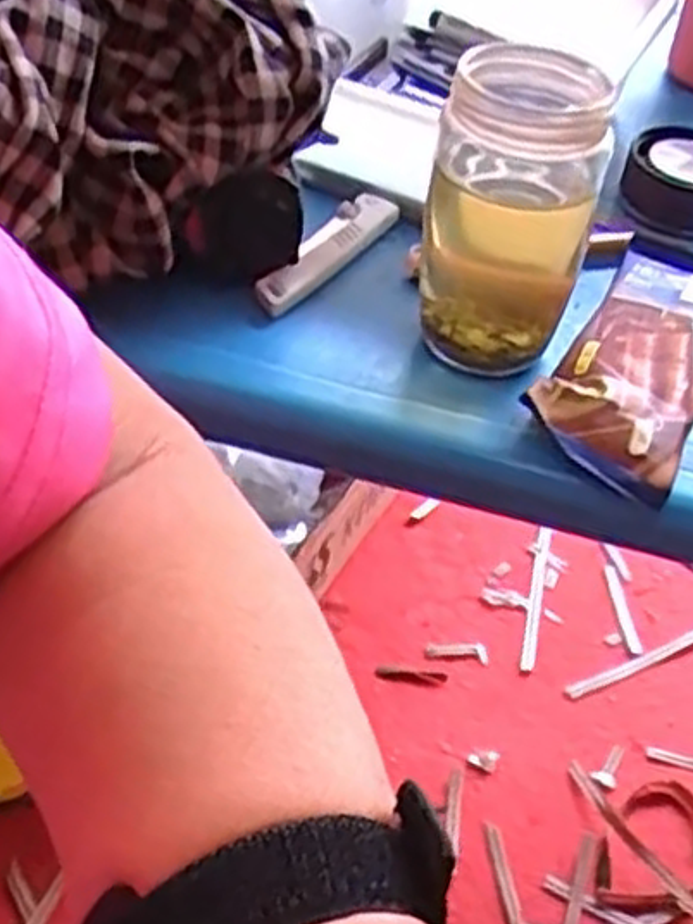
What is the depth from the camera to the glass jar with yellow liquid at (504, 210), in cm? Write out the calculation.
Edges: (541, 47), (483, 377)
Physical span parallel to the image plane ≈ 14.7 cm
Span in pixels = sqrt((541 - 483)^2 + (377 - 47)^2) = 335 px
Focal length ≈ 1120 px
Distance = focal length * physical span / span in pixels = 1120 * 14.7 / 335 = 49.1 cm
